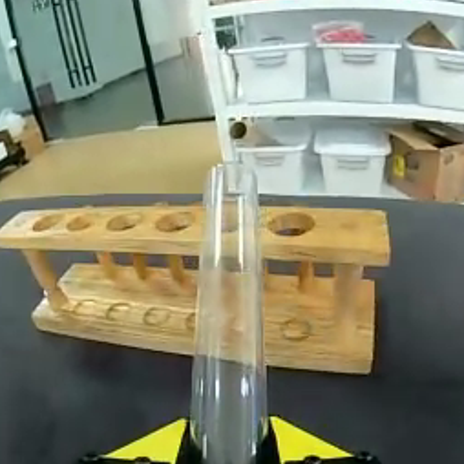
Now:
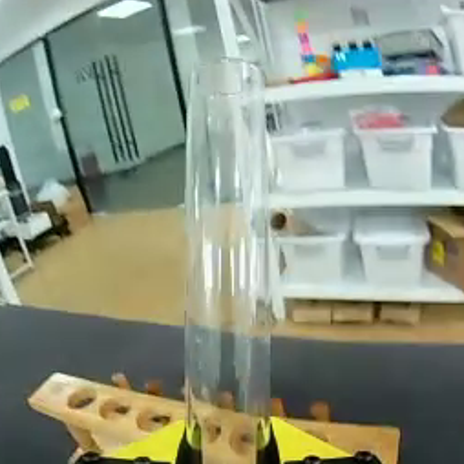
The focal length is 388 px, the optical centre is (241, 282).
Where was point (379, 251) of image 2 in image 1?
[339, 161]
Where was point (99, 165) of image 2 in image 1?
[55, 94]
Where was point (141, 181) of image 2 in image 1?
[98, 107]
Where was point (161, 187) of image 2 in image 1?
[118, 111]
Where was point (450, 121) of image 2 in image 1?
[415, 41]
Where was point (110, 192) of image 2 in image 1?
[66, 120]
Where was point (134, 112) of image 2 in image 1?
[91, 38]
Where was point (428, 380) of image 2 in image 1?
[401, 227]
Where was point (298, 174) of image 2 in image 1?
[259, 85]
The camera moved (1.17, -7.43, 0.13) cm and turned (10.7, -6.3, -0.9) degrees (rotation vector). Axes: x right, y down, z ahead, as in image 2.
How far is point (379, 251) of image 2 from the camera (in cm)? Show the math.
Match in image 1: (339, 161)
Lens distortion: too large to triangulate
Estimated depth ≈ 144.6 cm
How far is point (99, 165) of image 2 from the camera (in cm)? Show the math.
Match in image 1: (55, 94)
Lens distortion: too large to triangulate
Estimated depth ≈ 379.9 cm
